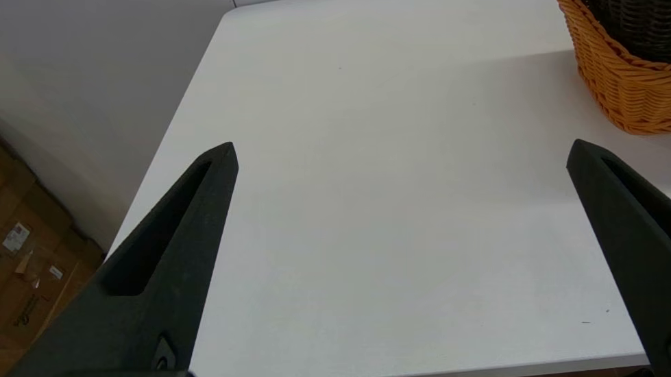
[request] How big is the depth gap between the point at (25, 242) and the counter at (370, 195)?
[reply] 57.6 centimetres.
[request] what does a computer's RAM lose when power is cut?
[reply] its stored data
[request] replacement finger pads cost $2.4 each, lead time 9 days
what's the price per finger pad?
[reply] $2.4
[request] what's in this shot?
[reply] A mostly empty white tabletop between two dark gripper fingers, with a woven basket at top right and cardboard boxes at lower left.
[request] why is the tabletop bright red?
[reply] it isn't, the tabletop is white
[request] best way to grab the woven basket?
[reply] pinch the rim gently, don't crush the weave
